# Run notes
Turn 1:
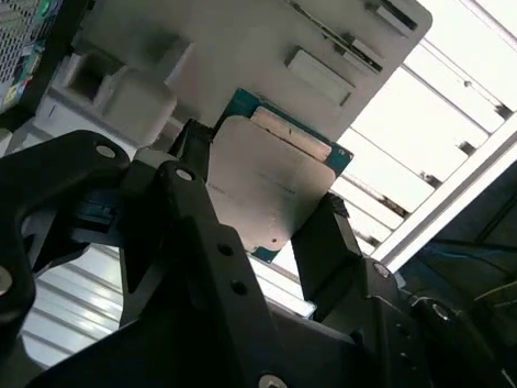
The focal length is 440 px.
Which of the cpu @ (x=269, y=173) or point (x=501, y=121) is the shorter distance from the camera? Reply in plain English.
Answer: The cpu @ (x=269, y=173) is nearer.
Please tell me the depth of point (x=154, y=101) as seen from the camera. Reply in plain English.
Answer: The depth is 211 millimeters.
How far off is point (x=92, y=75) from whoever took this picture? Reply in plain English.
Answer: 323 millimeters, roughly.
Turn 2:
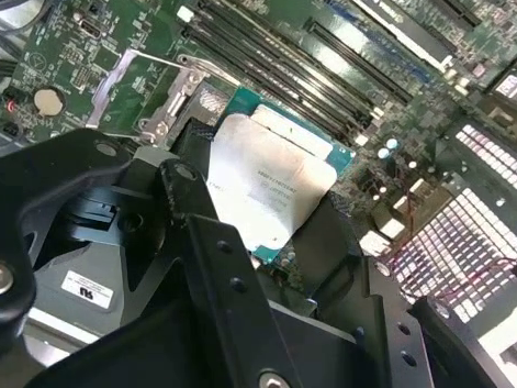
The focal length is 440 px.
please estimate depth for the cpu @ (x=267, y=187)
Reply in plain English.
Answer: About 149 millimeters from the camera.
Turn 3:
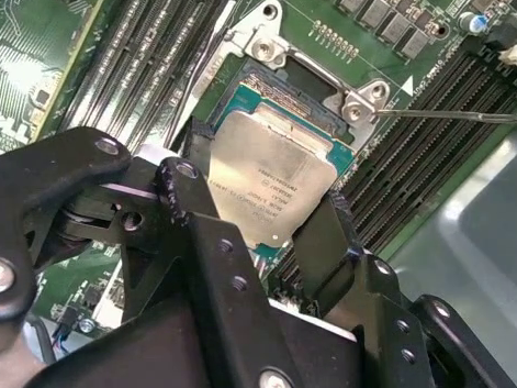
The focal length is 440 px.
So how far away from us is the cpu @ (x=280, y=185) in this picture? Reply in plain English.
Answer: The cpu @ (x=280, y=185) sits about 148 millimeters away.
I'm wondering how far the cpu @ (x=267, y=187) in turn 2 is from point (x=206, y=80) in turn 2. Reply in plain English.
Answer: approx 180 millimeters
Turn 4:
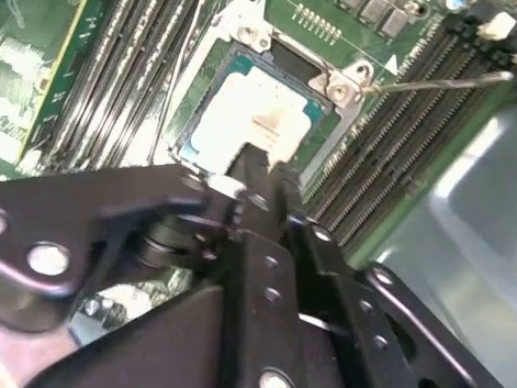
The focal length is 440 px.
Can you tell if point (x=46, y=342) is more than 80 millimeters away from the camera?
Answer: no
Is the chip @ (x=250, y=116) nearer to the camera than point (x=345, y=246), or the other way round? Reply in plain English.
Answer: The nearer one is the chip @ (x=250, y=116).
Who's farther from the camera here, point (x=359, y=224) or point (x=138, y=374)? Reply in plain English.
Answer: point (x=359, y=224)
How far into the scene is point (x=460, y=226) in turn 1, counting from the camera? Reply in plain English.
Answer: Estimated at 1378 millimeters.
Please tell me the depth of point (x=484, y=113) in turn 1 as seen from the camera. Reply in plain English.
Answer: Roughly 375 millimeters from the viewpoint.
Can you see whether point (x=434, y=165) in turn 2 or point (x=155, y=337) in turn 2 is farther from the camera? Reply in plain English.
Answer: point (x=434, y=165) in turn 2
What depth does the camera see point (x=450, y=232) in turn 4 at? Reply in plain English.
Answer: It's roughly 195 millimeters from the lens.
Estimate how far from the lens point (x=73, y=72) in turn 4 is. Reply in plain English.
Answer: About 176 millimeters.
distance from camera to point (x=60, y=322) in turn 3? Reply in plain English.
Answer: Roughly 228 millimeters from the viewpoint.
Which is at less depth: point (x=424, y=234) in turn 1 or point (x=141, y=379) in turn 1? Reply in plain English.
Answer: Point (x=141, y=379) in turn 1 is the nearer one.
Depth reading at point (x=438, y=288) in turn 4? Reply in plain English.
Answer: The camera is 185 millimeters from point (x=438, y=288) in turn 4.
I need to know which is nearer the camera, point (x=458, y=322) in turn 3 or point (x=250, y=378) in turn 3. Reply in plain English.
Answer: That's point (x=250, y=378) in turn 3.
